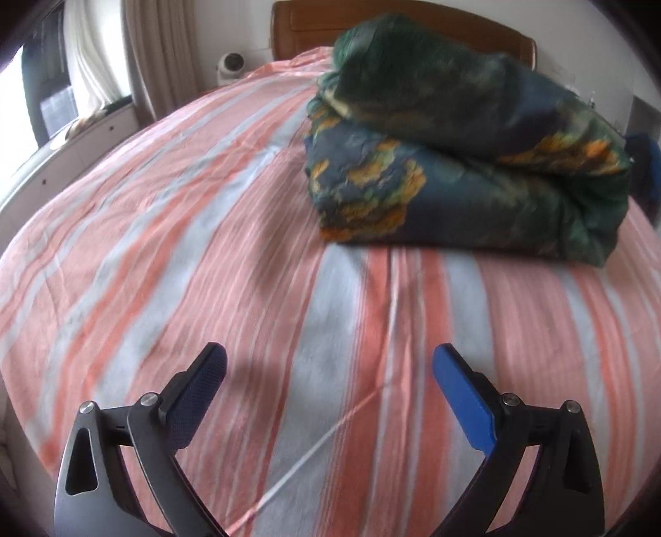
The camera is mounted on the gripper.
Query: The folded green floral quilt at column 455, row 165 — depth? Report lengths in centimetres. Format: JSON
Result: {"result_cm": 13.3}
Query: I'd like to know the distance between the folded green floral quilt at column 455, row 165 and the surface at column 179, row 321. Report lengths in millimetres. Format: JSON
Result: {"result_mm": 189}
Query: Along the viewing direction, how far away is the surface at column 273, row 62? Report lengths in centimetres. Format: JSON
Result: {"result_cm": 131.4}
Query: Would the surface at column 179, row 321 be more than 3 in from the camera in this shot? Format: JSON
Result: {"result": true}
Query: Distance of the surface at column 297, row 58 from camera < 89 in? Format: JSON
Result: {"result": true}
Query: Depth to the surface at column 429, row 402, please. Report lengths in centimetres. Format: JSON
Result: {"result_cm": 10.0}
